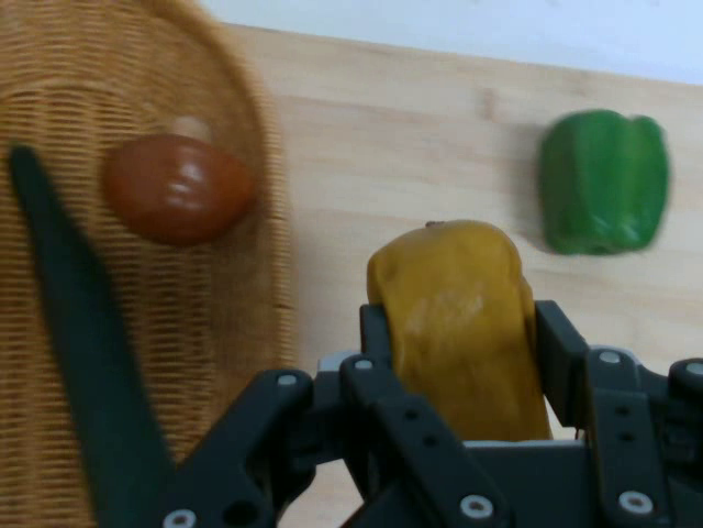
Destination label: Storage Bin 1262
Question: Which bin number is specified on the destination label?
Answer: The label specifies storage bin 1262.

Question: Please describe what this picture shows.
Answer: A black robotic gripper holds a yellow pepper above a light wooden surface, with a green pepper to the right and a woven basket containing a long dark green vegetable and a reddish-brown rounded item to the left.

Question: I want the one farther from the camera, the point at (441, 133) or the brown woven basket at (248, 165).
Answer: point at (441, 133)

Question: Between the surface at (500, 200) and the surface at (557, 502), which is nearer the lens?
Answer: surface at (557, 502)

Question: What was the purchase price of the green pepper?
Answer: The photo cannot show that.

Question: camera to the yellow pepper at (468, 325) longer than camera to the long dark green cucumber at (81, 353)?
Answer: Nope

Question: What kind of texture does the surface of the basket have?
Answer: A woven, wicker-like texture

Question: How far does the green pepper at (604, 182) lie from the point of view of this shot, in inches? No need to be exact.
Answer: 14

